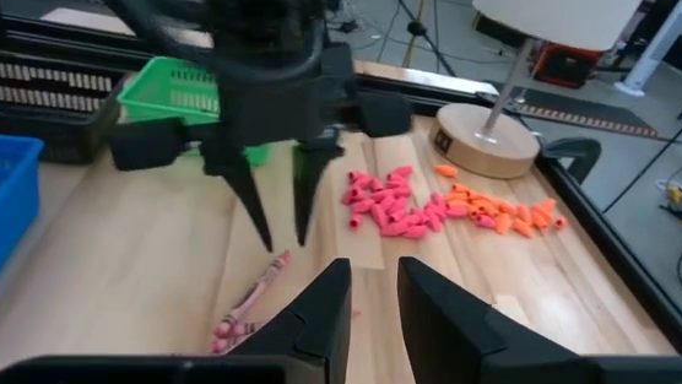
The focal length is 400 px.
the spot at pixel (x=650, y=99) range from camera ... 382.4 centimetres.
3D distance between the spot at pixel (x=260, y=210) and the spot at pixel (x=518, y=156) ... 35.2 centimetres.
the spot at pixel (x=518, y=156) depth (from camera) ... 48.8 centimetres.
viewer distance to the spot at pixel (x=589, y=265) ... 40.3 centimetres.
